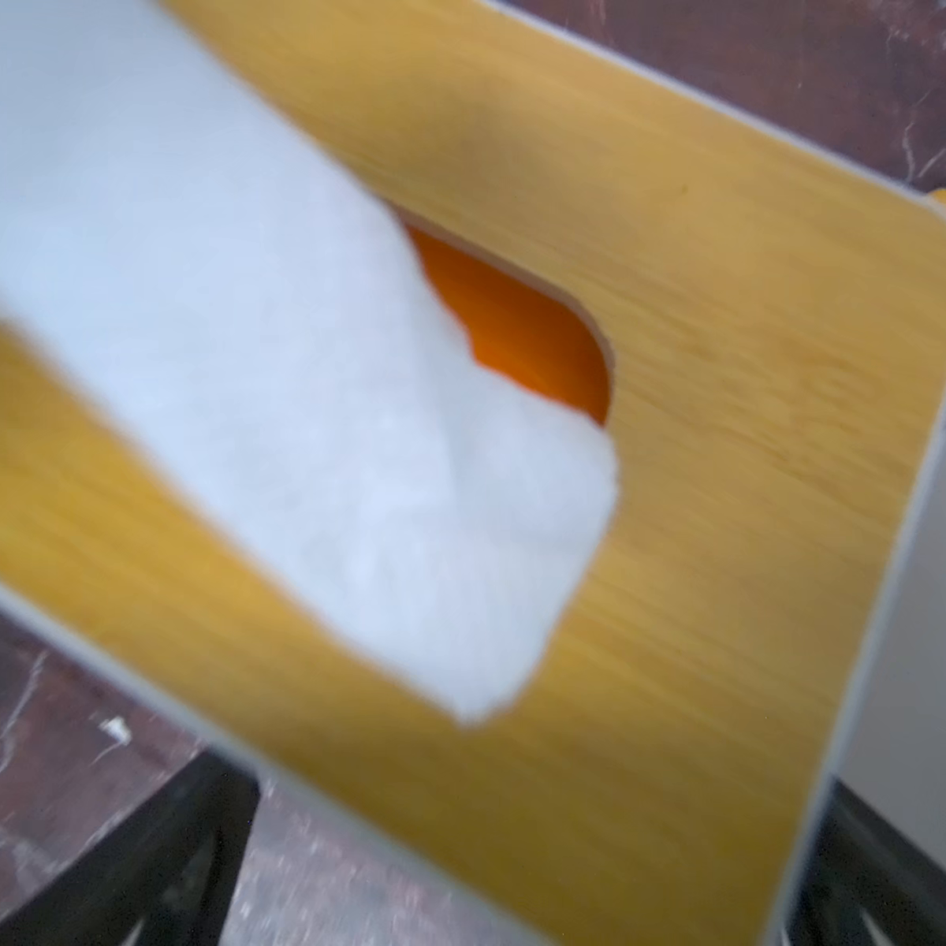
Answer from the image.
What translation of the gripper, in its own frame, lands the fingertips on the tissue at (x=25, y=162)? Left 47 millimetres, up 89 millimetres, back 5 millimetres
